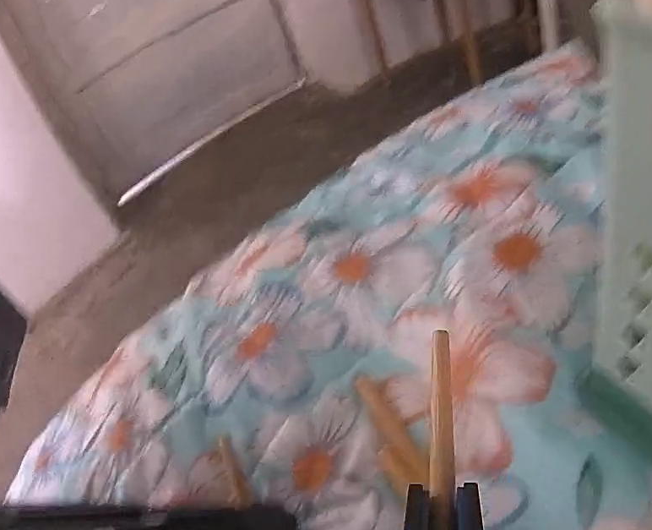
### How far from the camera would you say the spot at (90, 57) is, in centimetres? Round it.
approx. 139 centimetres

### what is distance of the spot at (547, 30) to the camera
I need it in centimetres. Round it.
approx. 121 centimetres

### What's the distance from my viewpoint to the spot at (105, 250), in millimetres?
approx. 1486 millimetres

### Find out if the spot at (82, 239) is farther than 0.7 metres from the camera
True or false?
true

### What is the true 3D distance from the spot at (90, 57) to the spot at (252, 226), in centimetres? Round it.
approx. 82 centimetres

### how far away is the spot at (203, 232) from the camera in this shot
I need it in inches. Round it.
approx. 51 inches

